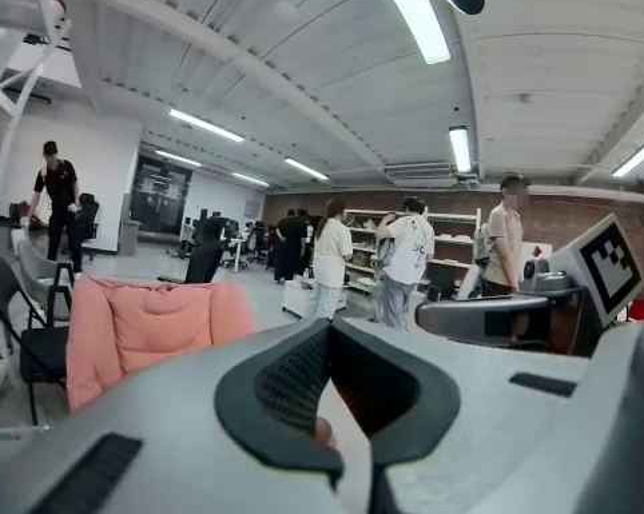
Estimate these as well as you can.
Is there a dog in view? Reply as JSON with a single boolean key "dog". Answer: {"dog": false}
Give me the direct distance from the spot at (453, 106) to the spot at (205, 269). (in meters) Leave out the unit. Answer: 3.0
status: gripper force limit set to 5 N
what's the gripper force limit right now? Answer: The gripper force limit is 5 N.
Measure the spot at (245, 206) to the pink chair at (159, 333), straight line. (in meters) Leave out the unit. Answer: 5.1
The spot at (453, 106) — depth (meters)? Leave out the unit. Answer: 1.7
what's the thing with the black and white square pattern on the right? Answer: a fiducial marker tag
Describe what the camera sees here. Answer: A wide-angle view over dark gripper jaws of a large white-ceilinged room with several people standing around, chairs and shelves against a brick wall.
